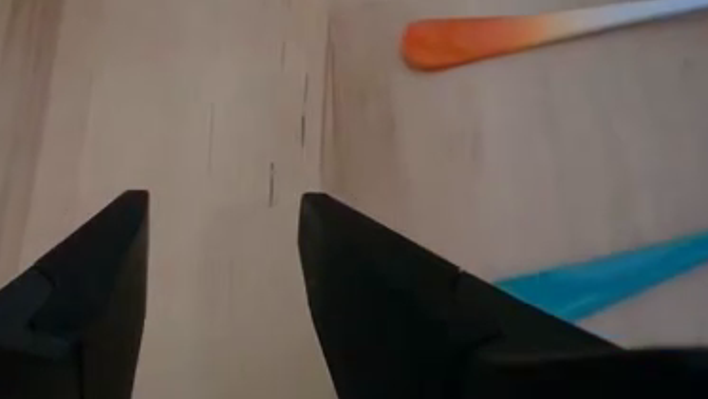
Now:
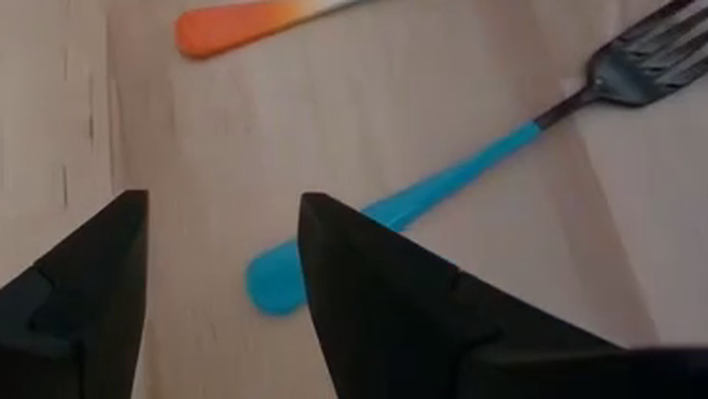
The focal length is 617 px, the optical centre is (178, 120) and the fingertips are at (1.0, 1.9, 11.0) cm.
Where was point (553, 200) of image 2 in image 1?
out of view
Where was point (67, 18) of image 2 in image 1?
[285, 16]
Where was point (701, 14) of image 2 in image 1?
out of view
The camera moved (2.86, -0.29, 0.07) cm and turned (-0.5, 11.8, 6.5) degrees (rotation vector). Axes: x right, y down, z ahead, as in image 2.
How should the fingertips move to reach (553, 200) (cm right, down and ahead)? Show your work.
Same point in image 1: out of view, so can't triangulate
Depth by eye ≈ 17.5 cm
Right of the camera ≈ 10.8 cm
Down from the camera ≈ 2.3 cm
From the fingertips = (right, down, depth) − fingertips = (10.8, 2.3, 17.5) − (1.0, 1.9, 11.0) = (9.8, 0.4, 6.5) cm
If I closed now, would that point be between the fingertips? no
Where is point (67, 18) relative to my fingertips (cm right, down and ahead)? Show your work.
Same point in image 1: (285, 16)
Lens distortion: small
Without the rotation = (285, 16) rotated by (0.5, -11.8, -6.5) degrees = (145, 8)
Parallax in x = 145 − 67 = 78 px
Pixels from centre = 145 − 178 = -33 px
Depth = (focal length × move right − pixels from centre × move ahead) ÷ parallax = (617 × 2.86 − (-33) × 0.07) ÷ 78 = (1764.62 − (-2.31)) ÷ 78 = 1766.93 ÷ 78 = 22.7 cm
Right of the camera = (x − centre x) × depth ÷ focal length = (67 − 178) × 22.7 ÷ 617 = -4.1 cm
Down from the camera = (y − centre y) × depth ÷ focal length = (18 − 120) × 22.7 ÷ 617 = -3.8 cm
From the fingertips = (right, down, depth) − fingertips = (-4.1, -3.8, 22.7) − (1.0, 1.9, 11.0) = (-5.1, -5.7, 11.7) cm
If I closed now, would that point be between the fingertips? no
